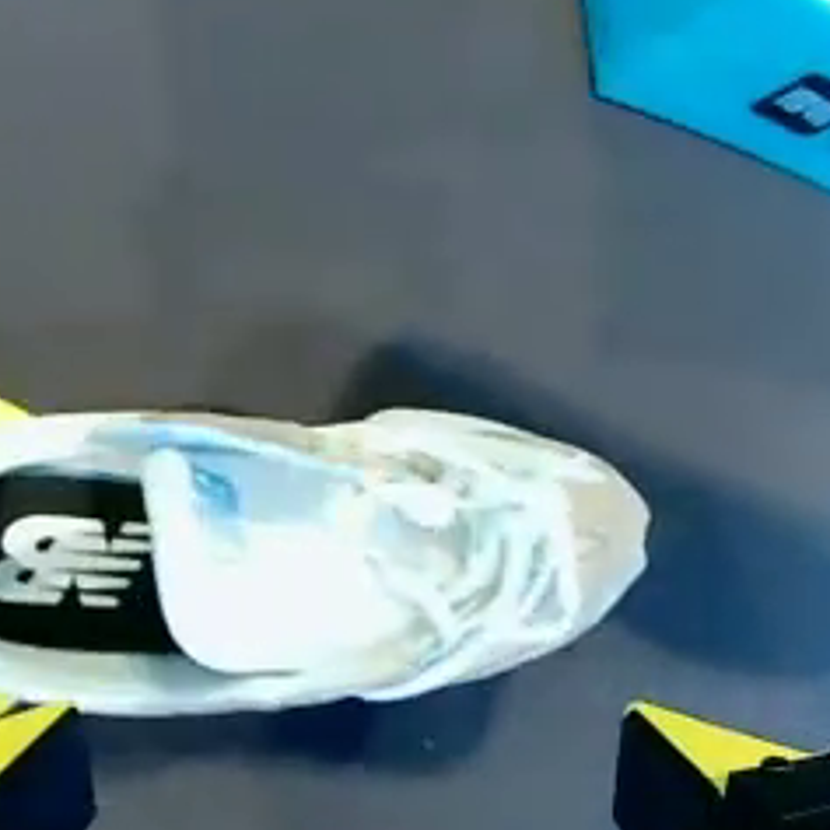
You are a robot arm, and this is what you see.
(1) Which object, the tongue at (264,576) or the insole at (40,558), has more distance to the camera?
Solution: insole
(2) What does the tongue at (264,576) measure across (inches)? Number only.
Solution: 2.3
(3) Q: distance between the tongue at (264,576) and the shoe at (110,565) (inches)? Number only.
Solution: 2.8
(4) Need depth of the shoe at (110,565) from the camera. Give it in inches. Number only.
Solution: 9.3
